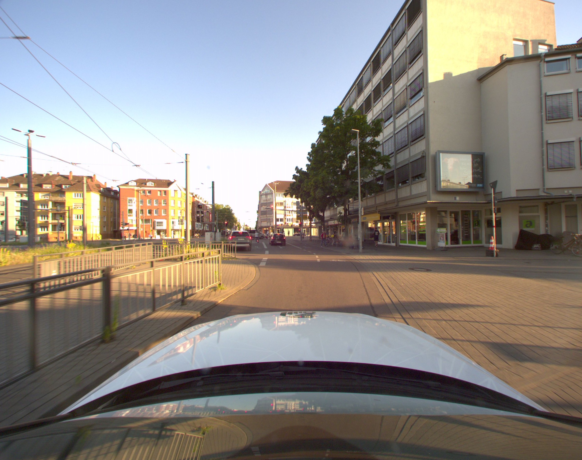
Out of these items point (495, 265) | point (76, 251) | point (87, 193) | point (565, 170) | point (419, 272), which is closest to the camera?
point (76, 251)

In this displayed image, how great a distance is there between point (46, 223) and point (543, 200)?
10351cm

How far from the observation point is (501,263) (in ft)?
32.2

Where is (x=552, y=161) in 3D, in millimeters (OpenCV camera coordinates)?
(16500, -4249, 13955)

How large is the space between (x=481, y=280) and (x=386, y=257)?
17.6 feet

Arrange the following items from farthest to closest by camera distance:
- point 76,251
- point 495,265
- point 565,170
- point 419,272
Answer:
point 565,170 → point 495,265 → point 419,272 → point 76,251

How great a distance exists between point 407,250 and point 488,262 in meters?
5.53

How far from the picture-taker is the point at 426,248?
15942 mm

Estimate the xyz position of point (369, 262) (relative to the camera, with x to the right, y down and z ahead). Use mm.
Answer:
(3550, 1564, 10315)

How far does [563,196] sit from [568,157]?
363 centimetres

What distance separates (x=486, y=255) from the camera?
12.1 m

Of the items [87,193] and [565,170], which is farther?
[87,193]

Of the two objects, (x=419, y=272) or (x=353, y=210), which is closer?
(x=419, y=272)

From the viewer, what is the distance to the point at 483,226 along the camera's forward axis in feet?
53.4

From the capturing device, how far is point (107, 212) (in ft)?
244

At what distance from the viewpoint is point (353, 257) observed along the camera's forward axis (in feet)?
40.5

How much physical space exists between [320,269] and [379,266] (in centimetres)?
266

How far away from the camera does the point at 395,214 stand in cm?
1911

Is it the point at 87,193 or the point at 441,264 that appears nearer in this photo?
the point at 441,264

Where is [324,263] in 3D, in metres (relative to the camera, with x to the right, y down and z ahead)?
(1.33, 1.57, 9.95)

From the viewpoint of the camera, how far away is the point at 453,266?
8858 mm

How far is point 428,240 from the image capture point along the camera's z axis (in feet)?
51.1

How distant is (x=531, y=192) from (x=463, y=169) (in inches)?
165
